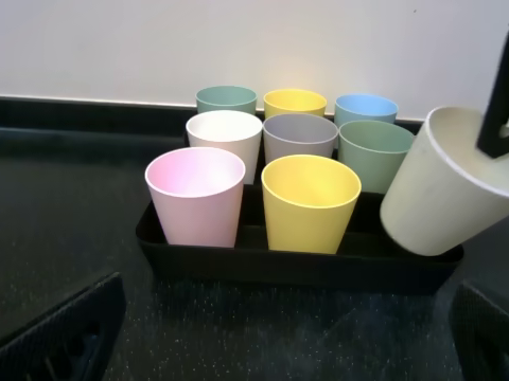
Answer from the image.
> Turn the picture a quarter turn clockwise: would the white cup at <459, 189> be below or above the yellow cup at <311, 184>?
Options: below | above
below
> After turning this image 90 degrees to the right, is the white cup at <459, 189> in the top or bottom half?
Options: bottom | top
bottom
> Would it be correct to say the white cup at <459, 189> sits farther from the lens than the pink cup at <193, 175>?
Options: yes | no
no
